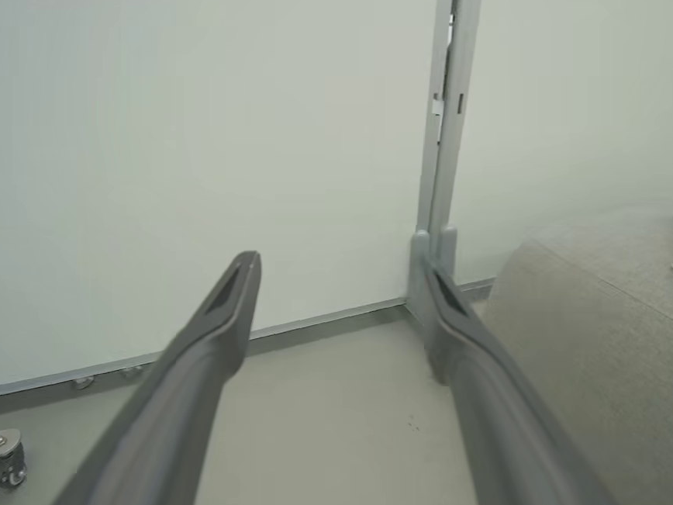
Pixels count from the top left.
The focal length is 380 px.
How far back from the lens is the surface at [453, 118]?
Somewhere near 69.8 cm.

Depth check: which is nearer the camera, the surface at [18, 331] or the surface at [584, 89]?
the surface at [18, 331]

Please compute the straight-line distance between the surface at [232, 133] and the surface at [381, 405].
It comes to 52.4 cm.

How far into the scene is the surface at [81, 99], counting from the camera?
I'd say 47.7 cm.

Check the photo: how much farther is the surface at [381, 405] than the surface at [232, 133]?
By about 11.7 cm.

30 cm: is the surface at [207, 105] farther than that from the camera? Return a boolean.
true

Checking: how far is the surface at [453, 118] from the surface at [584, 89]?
31.6 cm or so.

